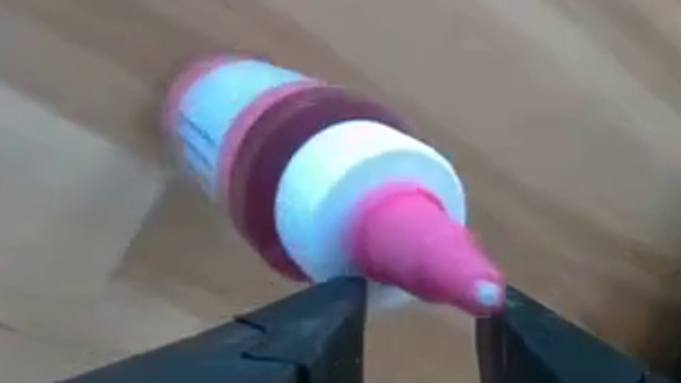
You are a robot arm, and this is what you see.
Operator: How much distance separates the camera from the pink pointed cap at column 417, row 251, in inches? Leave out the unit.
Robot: 4
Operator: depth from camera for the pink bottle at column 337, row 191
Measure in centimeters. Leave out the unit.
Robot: 11
